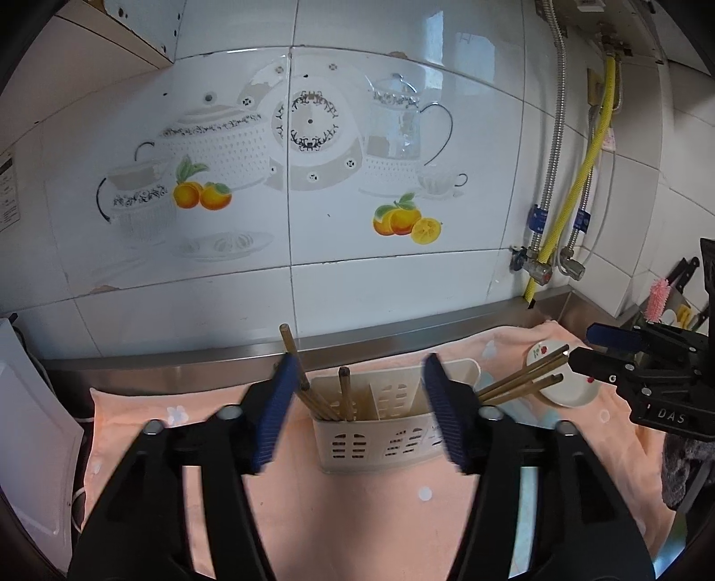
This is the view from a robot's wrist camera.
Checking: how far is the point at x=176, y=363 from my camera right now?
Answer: 11.9 inches
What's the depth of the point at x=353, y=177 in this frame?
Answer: 11.2 inches
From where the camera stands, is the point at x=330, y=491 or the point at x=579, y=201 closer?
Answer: the point at x=330, y=491
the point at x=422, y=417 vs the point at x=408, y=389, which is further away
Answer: the point at x=408, y=389
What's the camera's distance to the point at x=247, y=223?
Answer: 10.7 inches
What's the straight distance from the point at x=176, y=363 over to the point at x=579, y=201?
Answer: 28.7 inches
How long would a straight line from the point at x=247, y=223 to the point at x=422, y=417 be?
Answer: 10.6 inches
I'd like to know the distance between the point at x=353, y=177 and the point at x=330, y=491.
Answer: 14.9 inches
